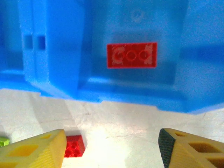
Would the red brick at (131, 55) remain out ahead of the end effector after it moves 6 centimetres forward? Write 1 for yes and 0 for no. 1
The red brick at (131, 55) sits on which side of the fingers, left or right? right
